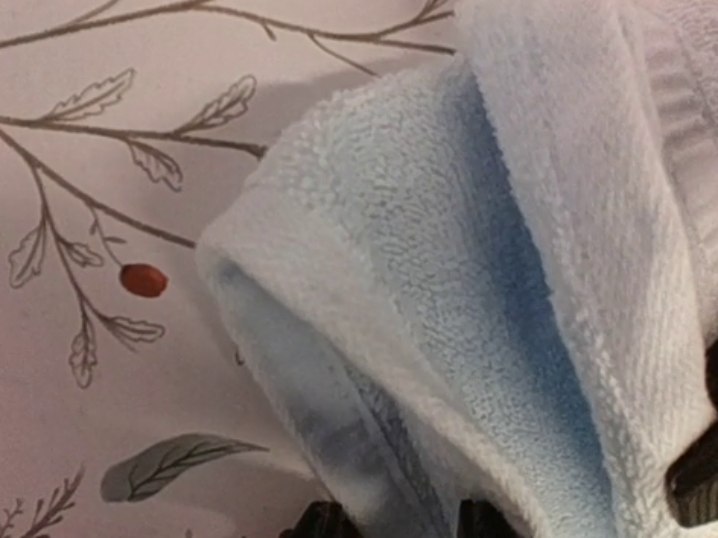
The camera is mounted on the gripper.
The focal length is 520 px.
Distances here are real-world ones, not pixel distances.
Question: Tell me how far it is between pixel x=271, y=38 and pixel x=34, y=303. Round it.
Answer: around 6 centimetres

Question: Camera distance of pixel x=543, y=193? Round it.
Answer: around 7 centimetres

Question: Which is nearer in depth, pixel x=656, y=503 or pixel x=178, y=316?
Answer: pixel x=656, y=503

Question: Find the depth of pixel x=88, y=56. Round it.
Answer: around 8 centimetres

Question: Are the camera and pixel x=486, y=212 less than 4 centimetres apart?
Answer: no

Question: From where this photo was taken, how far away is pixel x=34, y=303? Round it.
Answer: around 8 centimetres

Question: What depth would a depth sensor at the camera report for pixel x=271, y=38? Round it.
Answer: around 9 centimetres

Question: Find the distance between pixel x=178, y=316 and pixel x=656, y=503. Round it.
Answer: around 8 centimetres

